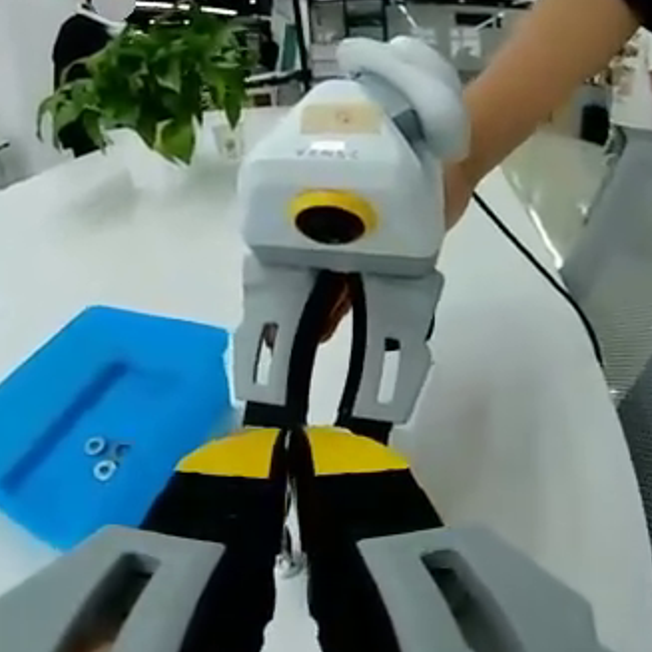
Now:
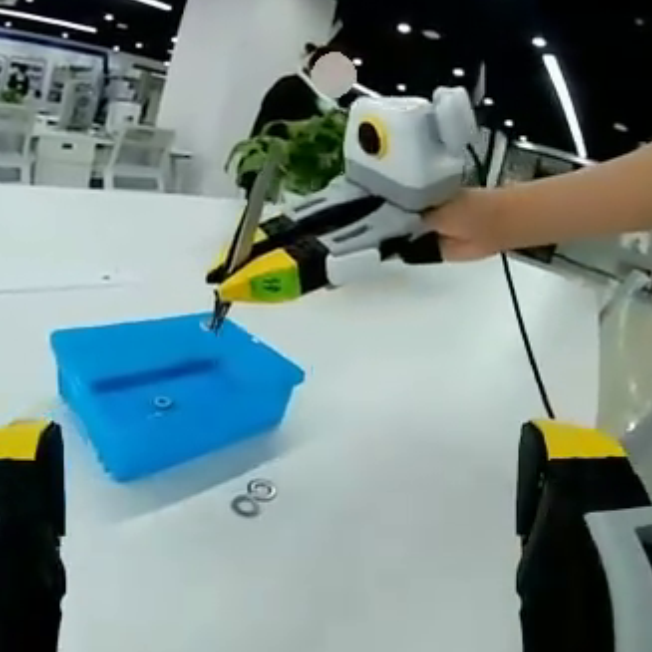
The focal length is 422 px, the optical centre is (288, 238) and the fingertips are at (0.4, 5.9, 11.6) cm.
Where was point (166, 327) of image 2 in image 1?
[54, 352]
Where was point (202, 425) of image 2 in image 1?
[159, 448]
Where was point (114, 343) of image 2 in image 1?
[11, 406]
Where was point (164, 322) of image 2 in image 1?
[49, 346]
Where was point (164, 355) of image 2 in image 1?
[67, 388]
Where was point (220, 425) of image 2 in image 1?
[177, 436]
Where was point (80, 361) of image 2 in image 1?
out of view
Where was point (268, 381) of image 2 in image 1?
[196, 359]
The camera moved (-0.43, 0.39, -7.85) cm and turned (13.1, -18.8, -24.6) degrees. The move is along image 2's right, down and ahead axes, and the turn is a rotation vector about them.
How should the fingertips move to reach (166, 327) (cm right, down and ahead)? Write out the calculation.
Match in image 1: (54, 352)
Lens distortion: too large to triangulate
Depth by eye: about 35.0 cm
Right of the camera: about -10.6 cm
Down from the camera: about 7.8 cm
From the fingertips = (right, down, depth) - fingertips = (-10.6, 7.8, 35.0) - (0.4, 5.9, 11.6) = (-11.0, 1.9, 23.4) cm
Between the fingers? no
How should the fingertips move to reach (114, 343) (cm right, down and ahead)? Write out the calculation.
Match in image 1: (11, 406)
Lens distortion: too large to triangulate
Depth by eye: about 31.3 cm
Right of the camera: about -14.0 cm
Down from the camera: about 8.5 cm
From the fingertips = (right, down, depth) - fingertips = (-14.0, 8.5, 31.3) - (0.4, 5.9, 11.6) = (-14.4, 2.6, 19.7) cm
Between the fingers? no
